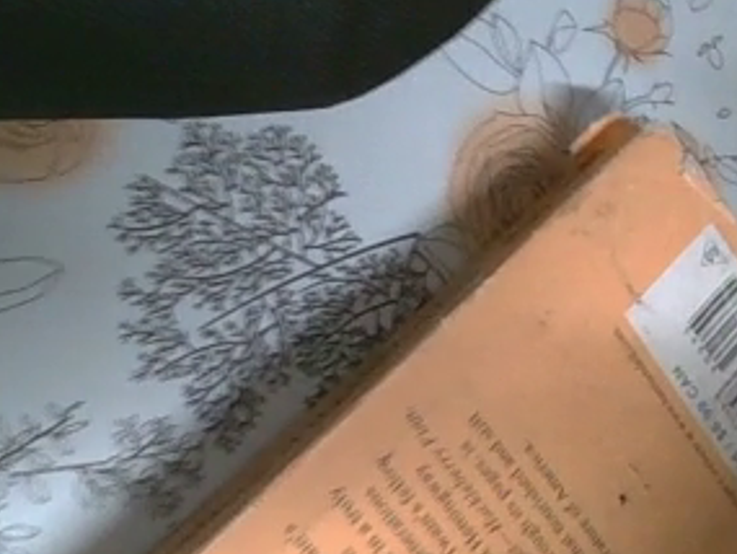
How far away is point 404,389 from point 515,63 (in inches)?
3.29

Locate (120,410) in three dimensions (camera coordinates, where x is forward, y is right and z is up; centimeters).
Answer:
(17.0, -4.3, -2.3)

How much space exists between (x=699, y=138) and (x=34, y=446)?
16.9 centimetres

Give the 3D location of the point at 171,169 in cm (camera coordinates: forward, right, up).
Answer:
(18.1, -3.5, 1.9)

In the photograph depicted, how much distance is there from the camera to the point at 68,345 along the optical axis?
6.60 inches

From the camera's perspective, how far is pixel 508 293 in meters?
0.188

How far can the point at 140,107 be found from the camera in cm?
14.1

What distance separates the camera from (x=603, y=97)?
9.19 inches

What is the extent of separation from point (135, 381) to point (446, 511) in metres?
0.059

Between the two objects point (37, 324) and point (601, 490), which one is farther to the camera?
point (601, 490)

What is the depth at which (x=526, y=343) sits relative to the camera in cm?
18.8

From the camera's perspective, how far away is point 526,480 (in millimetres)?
183

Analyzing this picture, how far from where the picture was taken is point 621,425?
195 mm

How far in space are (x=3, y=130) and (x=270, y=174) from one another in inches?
1.90

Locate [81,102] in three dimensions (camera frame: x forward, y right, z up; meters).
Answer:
(0.137, -0.039, 0.023)

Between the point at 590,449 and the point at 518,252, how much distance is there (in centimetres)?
4.0

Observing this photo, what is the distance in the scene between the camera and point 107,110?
14.1 cm

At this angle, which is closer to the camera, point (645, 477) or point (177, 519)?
point (177, 519)

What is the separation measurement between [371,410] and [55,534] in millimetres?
57

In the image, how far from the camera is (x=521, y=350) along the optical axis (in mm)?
187
